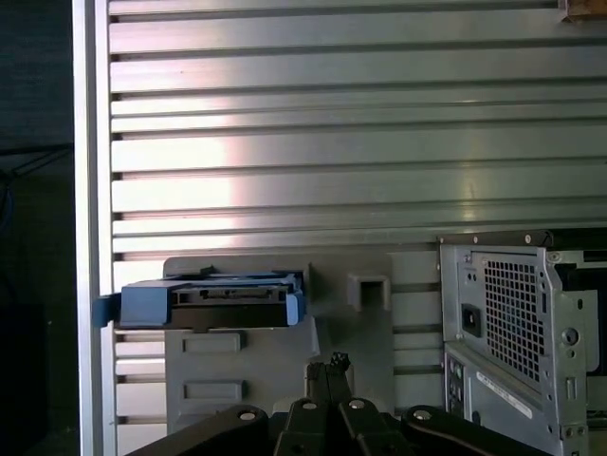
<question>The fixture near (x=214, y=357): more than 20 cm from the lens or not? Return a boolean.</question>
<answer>true</answer>
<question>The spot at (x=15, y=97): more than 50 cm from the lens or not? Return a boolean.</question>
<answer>true</answer>
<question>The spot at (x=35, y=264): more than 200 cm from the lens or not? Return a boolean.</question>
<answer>false</answer>
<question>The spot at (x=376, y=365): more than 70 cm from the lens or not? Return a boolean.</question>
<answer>false</answer>
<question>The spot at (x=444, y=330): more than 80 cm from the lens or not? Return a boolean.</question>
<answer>false</answer>
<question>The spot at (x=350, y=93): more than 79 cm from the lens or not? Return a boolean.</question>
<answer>false</answer>
